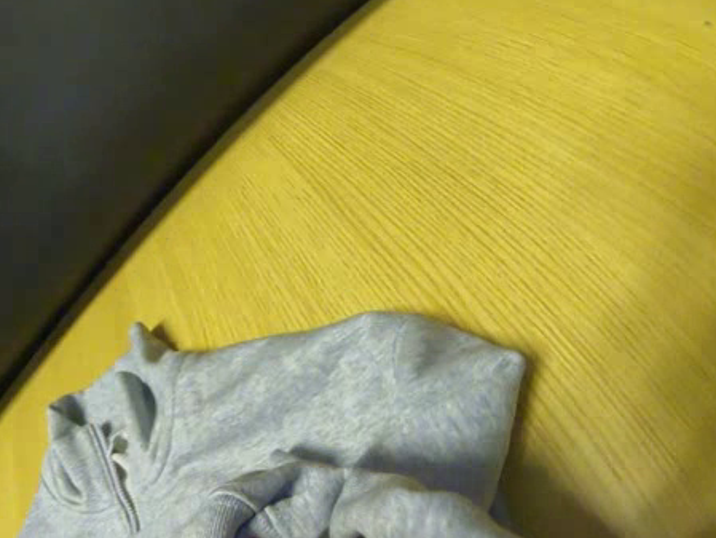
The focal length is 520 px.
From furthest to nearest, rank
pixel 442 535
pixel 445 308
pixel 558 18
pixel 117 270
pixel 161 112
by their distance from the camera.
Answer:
pixel 117 270 > pixel 161 112 > pixel 558 18 > pixel 445 308 > pixel 442 535

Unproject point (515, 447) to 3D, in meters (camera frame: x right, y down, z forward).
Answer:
(0.072, 0.082, 0.202)

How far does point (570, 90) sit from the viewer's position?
27.6 centimetres

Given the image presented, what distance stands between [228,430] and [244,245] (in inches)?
6.47

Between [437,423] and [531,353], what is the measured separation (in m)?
0.060

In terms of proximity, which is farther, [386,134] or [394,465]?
[386,134]

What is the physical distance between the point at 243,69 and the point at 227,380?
0.925ft

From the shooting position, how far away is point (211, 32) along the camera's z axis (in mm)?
348

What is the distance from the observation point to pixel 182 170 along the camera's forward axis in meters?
0.438

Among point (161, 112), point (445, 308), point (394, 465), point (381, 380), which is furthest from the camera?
point (161, 112)

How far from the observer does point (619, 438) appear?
0.179 m

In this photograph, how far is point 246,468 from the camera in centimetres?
23.7

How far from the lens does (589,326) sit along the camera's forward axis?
0.693 ft

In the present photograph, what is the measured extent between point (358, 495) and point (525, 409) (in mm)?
99

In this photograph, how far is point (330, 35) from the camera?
44.0cm

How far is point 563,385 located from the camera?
0.204m

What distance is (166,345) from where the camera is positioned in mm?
366

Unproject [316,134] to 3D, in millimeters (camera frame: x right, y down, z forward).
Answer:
(-27, -117, 384)

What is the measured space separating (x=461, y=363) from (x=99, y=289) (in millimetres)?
386

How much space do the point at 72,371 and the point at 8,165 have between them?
0.760 feet

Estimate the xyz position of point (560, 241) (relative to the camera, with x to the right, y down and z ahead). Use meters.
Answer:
(0.100, -0.018, 0.239)

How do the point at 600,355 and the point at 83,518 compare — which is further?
the point at 83,518

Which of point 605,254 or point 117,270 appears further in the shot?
point 117,270
